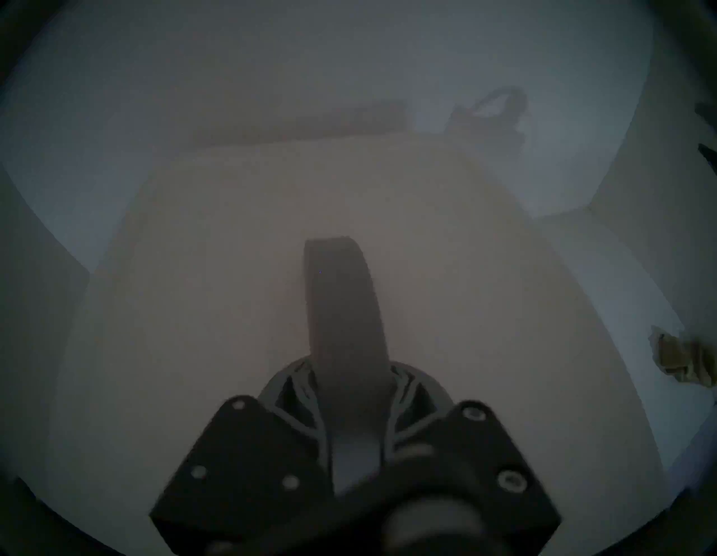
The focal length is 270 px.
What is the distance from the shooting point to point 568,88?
0.32 metres

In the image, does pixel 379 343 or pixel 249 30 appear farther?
pixel 249 30

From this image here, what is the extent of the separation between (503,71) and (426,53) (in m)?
0.11

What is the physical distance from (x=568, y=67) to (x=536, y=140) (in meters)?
0.12

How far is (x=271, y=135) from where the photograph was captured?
0.29 meters

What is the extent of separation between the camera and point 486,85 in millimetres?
300

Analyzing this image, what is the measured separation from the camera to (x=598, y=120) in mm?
371

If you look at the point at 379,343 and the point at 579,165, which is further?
the point at 579,165

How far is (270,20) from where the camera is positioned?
201mm

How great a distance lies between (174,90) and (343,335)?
28.7cm

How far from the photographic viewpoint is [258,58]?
22.5 centimetres

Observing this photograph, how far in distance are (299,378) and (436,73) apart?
0.34 metres

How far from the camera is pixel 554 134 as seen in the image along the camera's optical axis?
37.9 centimetres

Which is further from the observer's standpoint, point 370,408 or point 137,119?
point 137,119

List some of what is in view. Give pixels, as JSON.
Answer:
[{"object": "socks", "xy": [684, 357]}]

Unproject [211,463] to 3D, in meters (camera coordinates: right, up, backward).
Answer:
(-0.034, -0.044, -0.056)

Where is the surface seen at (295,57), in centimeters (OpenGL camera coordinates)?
(-5.9, 21.0, -23.4)

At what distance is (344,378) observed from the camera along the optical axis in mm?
100
